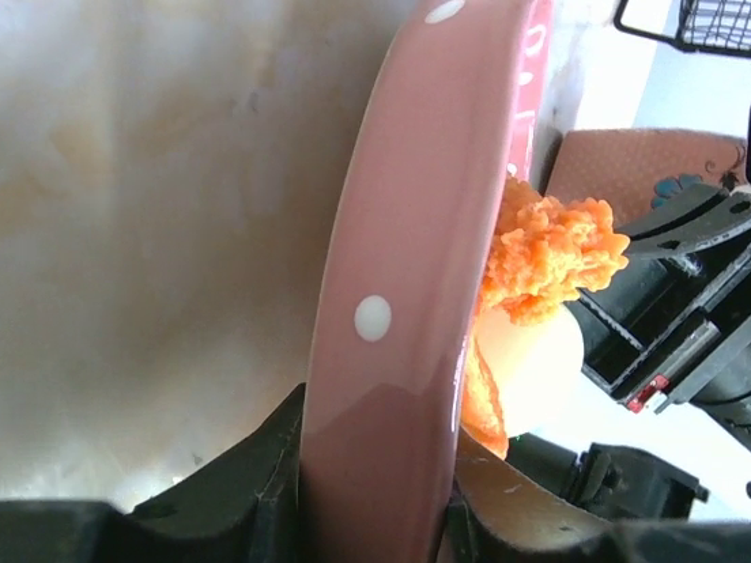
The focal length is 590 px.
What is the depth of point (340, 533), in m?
0.09
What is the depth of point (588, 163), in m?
0.33
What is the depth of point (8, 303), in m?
0.09
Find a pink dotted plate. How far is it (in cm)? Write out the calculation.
Location: (446, 129)
Edge pixels: (323, 290), (470, 325)
Apparent span = √((470 − 323)² + (325 − 290)²) = 151 px
Actual span ≈ 2.2 cm
Depth = focal length × actual span ÷ apparent span = 590 × 2.2 ÷ 151 = 8.6 cm
